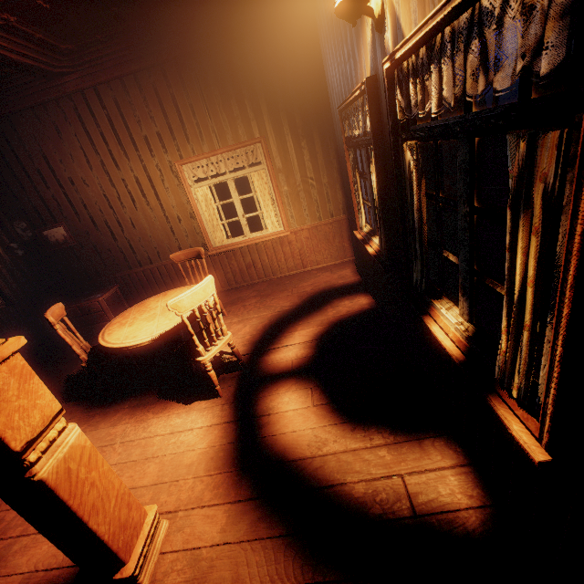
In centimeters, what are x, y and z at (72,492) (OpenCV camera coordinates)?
(-113, 103, 150)

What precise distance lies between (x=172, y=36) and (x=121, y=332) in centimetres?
413

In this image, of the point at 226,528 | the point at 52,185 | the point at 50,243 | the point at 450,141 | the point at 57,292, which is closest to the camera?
the point at 226,528

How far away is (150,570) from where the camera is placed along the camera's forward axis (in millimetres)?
1832

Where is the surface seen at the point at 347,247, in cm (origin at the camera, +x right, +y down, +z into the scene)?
(105, -84, 556)

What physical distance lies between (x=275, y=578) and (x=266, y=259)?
4.61m

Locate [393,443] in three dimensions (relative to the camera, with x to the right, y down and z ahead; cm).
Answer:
(76, 114, 219)

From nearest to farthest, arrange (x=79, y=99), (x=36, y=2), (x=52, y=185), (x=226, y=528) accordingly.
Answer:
(x=226, y=528)
(x=36, y=2)
(x=79, y=99)
(x=52, y=185)

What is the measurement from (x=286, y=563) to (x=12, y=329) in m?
7.63

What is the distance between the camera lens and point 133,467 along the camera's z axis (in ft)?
8.52

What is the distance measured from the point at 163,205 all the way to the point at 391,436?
5.06m

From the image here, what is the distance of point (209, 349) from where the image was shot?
9.87ft

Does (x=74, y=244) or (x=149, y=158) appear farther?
(x=74, y=244)

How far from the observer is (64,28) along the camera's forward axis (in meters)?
3.27

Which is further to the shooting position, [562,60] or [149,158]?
[149,158]

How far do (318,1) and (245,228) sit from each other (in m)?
3.28

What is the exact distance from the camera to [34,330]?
6.34 m

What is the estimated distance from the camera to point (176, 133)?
4.77 meters

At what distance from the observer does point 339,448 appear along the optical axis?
226 centimetres

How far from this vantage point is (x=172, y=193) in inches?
204

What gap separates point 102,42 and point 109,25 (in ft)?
1.44

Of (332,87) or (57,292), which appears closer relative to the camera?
(332,87)

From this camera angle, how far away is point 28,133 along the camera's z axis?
15.6 ft
